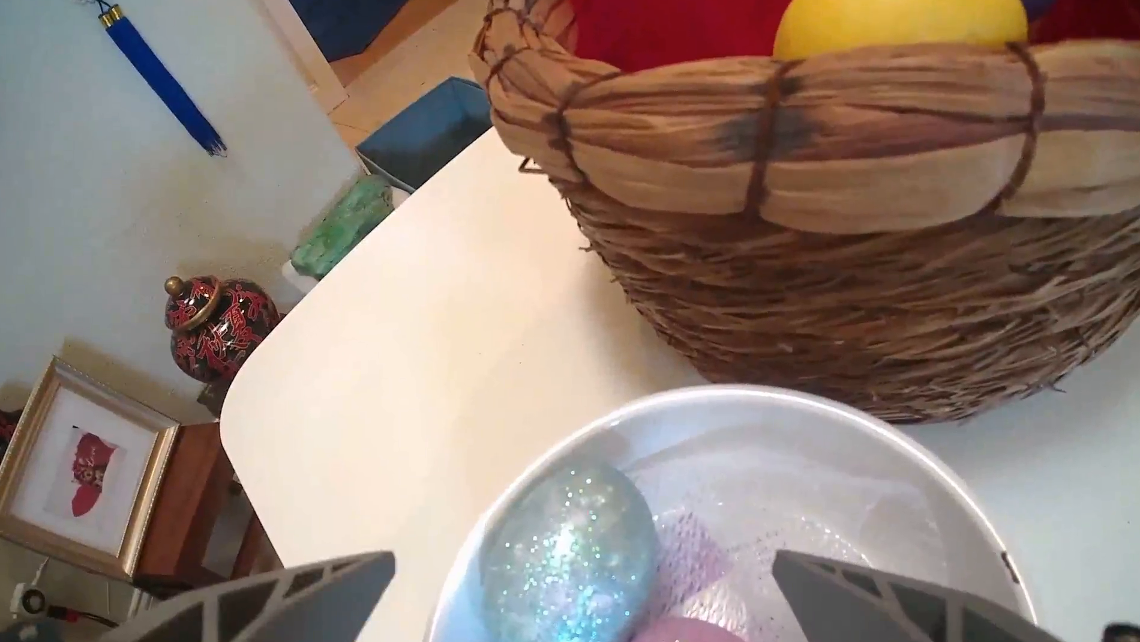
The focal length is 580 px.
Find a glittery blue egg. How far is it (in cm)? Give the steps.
Position in the image: (568, 559)
Opposite edges: (500, 519), (636, 622)
Size in the image = √((636 - 500)² + (622 - 519)²) = 171 px
Physical size ≈ 4.2 cm
Distance from the camera = focal length × physical size / size in the image = 580 × 4.2 / 171 = 14.2 cm
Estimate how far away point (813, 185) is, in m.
0.097
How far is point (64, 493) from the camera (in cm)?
83.6
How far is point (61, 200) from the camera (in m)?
0.898
